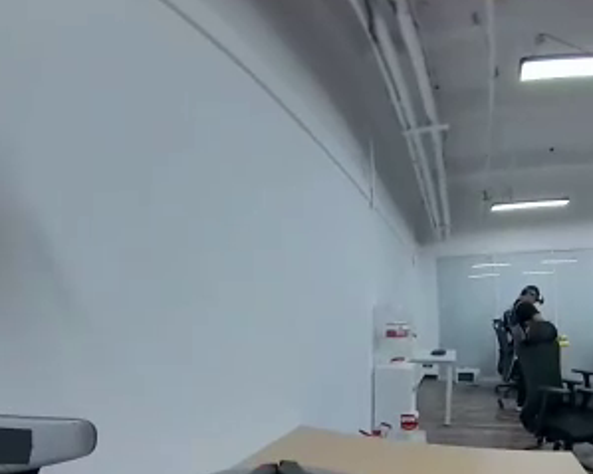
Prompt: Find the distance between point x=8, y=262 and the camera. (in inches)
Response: About 14.5 in.

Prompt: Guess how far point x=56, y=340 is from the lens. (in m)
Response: About 0.407 m.

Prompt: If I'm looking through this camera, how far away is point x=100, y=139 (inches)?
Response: About 22.2 in.

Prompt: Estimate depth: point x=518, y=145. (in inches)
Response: About 147.3 in.

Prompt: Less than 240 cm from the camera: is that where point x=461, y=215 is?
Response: No.

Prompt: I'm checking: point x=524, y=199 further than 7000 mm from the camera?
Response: No.

